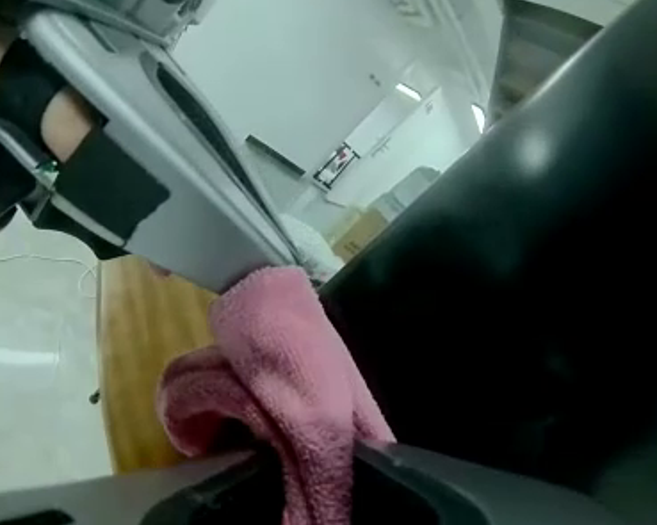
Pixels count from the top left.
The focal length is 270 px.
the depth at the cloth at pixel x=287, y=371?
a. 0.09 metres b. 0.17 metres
a
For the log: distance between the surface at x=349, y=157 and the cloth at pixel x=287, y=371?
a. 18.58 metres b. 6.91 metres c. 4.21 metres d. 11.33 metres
c
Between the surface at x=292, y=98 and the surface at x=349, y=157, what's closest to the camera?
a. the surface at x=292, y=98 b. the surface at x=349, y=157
a
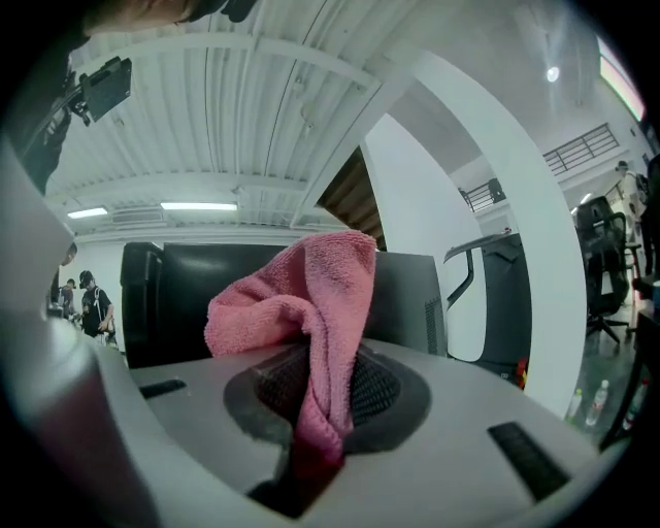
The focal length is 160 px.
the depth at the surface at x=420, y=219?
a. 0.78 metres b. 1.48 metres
b
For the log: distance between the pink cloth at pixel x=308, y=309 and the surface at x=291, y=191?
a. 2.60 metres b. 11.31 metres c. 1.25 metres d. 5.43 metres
a
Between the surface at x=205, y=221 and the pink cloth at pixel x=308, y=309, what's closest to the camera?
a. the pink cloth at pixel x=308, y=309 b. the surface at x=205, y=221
a
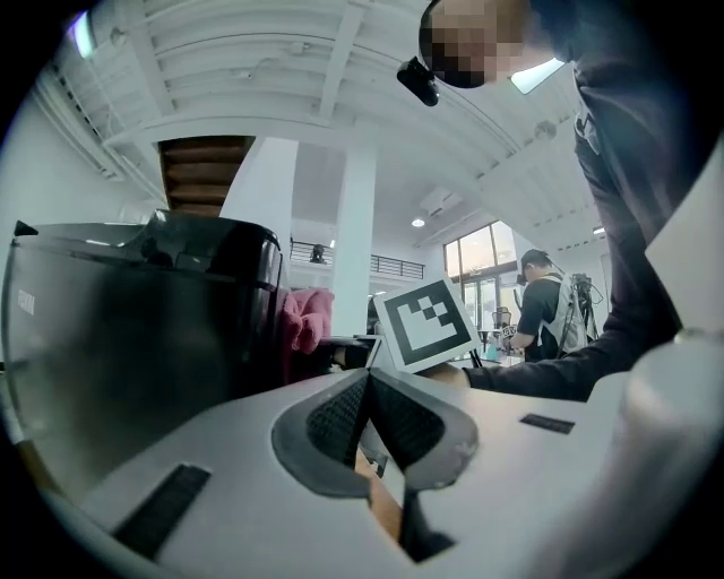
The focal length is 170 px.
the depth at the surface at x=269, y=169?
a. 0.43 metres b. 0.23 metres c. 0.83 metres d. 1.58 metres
d
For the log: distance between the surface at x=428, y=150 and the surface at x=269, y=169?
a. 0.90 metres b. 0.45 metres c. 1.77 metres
c
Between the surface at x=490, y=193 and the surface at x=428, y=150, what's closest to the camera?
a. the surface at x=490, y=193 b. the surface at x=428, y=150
b
